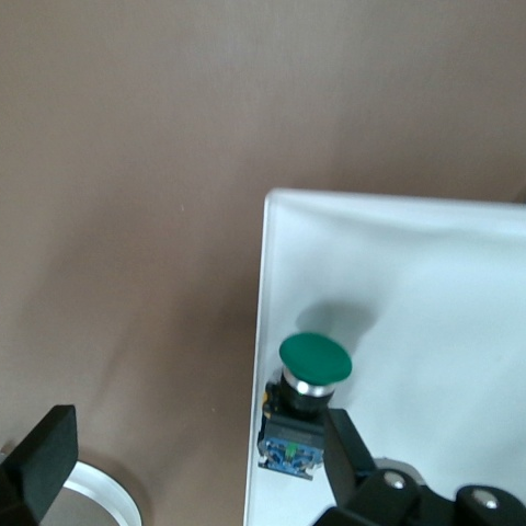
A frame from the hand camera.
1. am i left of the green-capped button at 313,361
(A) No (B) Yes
B
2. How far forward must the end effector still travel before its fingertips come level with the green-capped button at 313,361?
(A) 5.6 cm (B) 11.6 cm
A
